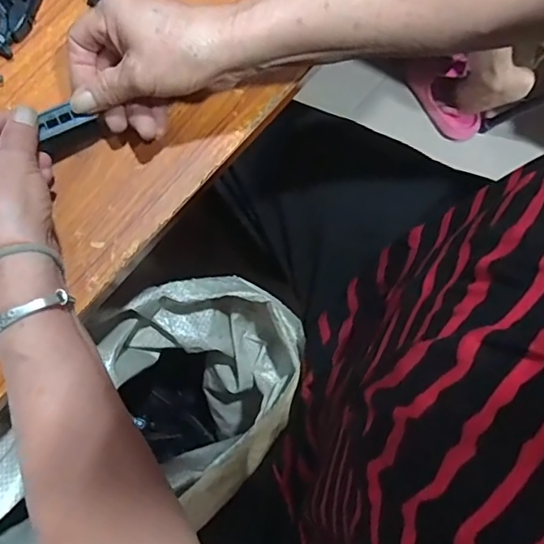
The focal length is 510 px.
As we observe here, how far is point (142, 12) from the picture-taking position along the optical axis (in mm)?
297

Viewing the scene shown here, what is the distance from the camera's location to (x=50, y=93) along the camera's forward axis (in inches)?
14.74

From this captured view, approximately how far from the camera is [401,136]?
3.473ft

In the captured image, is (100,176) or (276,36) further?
(100,176)

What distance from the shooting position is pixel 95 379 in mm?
268

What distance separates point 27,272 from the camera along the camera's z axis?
0.257m

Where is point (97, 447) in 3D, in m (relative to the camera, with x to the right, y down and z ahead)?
(-0.085, 0.086, 0.245)

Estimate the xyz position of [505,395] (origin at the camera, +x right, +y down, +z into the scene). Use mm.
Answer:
(98, 52, 239)

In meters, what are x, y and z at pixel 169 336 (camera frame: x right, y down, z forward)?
(-0.107, 0.066, 0.523)

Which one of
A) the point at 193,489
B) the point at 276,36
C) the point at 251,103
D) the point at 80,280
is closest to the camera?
the point at 276,36

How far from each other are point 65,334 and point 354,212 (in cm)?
30.6

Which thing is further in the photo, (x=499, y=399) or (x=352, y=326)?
(x=352, y=326)

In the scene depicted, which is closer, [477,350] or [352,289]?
[477,350]

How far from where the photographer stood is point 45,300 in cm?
25.6

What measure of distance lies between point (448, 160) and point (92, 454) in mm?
979

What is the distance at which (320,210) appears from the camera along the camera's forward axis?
49.8cm

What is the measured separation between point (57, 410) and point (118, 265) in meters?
0.142

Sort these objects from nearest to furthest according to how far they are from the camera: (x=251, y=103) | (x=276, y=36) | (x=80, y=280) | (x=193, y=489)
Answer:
(x=276, y=36)
(x=80, y=280)
(x=251, y=103)
(x=193, y=489)

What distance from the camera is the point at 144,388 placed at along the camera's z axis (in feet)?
2.548

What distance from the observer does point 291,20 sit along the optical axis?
0.298 meters

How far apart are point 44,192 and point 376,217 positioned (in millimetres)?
301

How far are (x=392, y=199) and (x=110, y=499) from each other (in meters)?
0.350

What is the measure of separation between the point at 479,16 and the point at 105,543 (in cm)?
34.0
